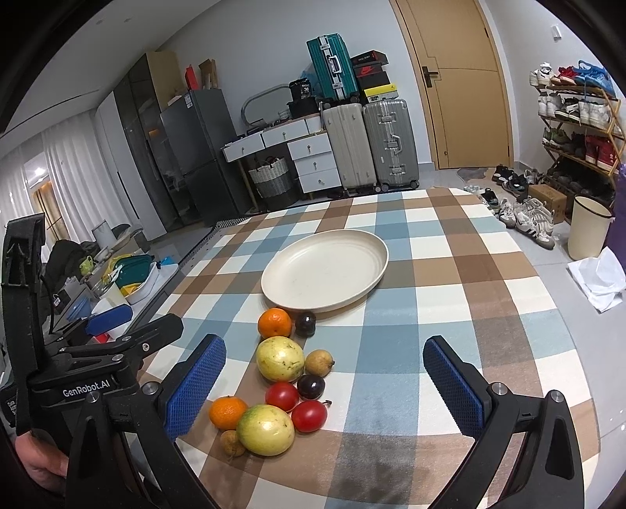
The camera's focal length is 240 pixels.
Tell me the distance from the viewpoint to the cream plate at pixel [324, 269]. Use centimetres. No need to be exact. Roughly 38 cm.
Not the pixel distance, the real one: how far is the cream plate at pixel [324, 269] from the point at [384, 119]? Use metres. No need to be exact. Roughly 1.62 m.
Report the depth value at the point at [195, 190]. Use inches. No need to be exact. Roughly 83 in.
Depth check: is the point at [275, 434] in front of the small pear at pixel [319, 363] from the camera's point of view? Yes.
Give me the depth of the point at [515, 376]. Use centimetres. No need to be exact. Roughly 16 cm.
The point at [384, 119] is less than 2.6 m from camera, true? Yes.
